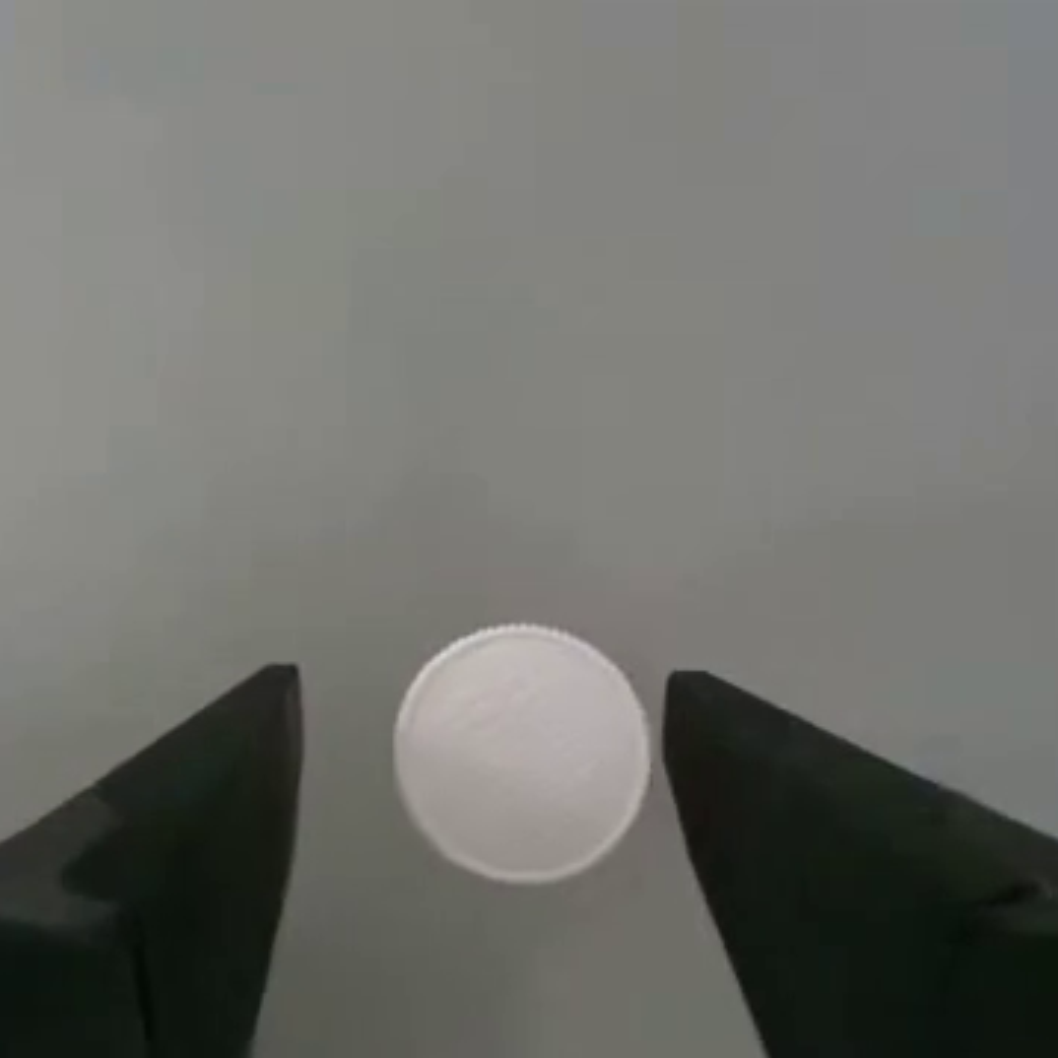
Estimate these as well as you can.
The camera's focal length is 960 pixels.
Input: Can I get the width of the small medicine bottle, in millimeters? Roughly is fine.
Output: 25 mm
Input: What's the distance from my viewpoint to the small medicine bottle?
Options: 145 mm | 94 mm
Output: 94 mm
